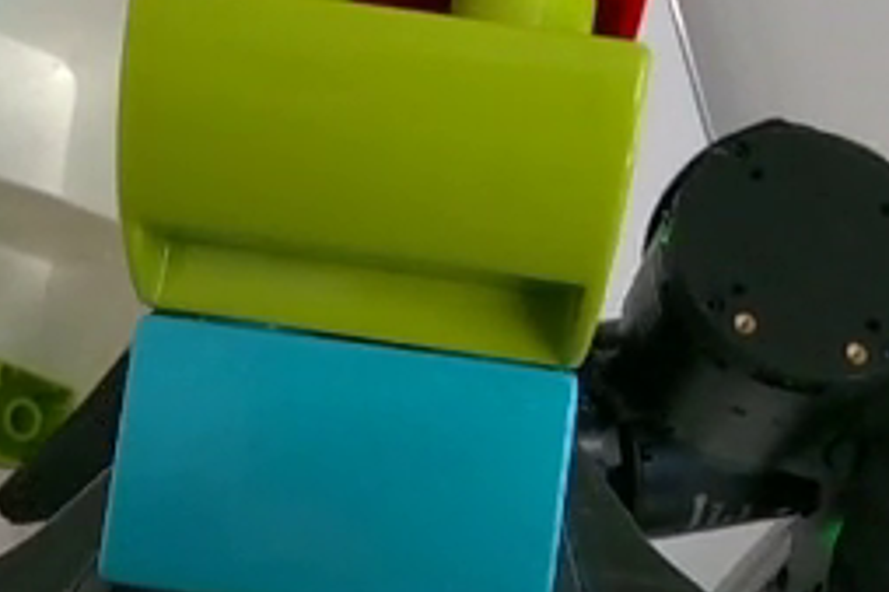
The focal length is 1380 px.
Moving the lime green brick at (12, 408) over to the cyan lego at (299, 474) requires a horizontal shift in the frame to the right.
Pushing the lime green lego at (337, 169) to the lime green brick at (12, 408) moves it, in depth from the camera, farther
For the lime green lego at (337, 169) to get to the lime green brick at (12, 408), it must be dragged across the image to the left.
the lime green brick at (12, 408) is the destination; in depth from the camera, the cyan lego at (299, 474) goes farther
